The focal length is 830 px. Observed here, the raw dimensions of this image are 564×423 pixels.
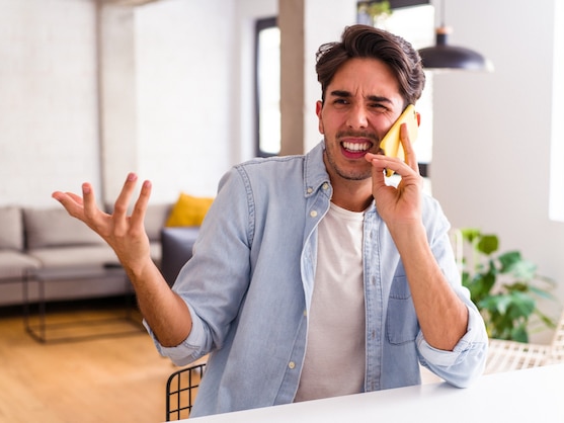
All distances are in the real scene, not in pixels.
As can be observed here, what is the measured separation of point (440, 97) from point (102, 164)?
3.06 metres

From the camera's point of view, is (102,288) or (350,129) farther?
(102,288)

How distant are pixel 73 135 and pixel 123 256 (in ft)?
18.4

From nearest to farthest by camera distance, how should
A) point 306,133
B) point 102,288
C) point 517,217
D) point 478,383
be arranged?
point 478,383 < point 306,133 < point 517,217 < point 102,288

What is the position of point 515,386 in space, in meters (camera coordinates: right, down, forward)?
(0.43, 0.32, 1.55)

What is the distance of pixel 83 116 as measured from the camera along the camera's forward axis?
6.85 meters

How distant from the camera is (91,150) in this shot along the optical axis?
6927mm

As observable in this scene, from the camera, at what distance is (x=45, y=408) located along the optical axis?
3983mm

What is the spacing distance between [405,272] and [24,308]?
4713 mm

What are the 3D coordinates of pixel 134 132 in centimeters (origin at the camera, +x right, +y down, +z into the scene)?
(-125, -67, 702)

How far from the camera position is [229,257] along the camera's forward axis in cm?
170

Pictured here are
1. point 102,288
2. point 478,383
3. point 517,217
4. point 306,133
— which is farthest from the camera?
point 102,288

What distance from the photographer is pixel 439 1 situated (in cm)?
515

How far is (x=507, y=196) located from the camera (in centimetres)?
482

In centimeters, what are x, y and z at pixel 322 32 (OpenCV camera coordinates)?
(19, -84, 394)

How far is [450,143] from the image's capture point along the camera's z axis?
5157 millimetres

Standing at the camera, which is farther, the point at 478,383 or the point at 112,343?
the point at 112,343

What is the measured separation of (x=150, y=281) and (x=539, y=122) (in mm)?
3575

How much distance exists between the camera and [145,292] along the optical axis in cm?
150

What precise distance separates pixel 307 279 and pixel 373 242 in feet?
0.56

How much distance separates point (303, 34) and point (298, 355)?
2.48 m

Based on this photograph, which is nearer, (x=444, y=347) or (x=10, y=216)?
(x=444, y=347)

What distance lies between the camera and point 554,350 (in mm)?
3487
